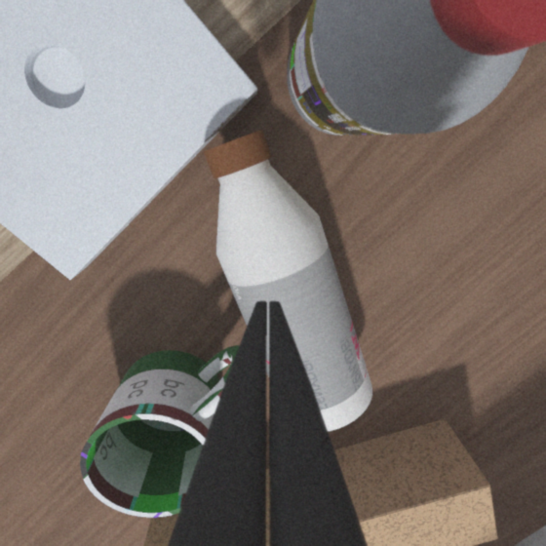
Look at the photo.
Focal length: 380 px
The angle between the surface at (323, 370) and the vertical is 82°.
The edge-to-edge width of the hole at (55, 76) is 2.6 centimeters.
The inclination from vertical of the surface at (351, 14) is 30°.
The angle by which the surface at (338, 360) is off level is 29°.
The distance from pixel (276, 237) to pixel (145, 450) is 17.3 centimeters.
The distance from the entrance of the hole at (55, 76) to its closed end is 0.7 centimeters.
